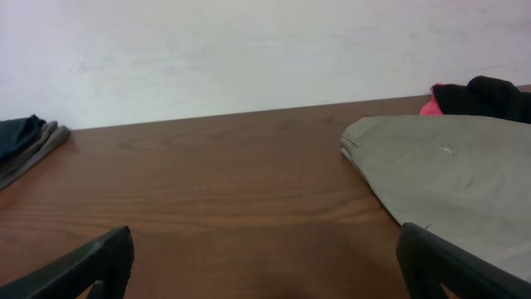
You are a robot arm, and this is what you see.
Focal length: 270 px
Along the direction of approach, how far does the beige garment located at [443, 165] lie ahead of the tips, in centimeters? 20.9 cm.
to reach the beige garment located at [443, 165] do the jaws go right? yep
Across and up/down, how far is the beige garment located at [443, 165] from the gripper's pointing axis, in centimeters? Right by 21.2 cm and down by 7.9 cm.
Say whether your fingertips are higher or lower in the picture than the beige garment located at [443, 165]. Lower.
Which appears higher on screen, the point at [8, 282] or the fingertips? The fingertips.
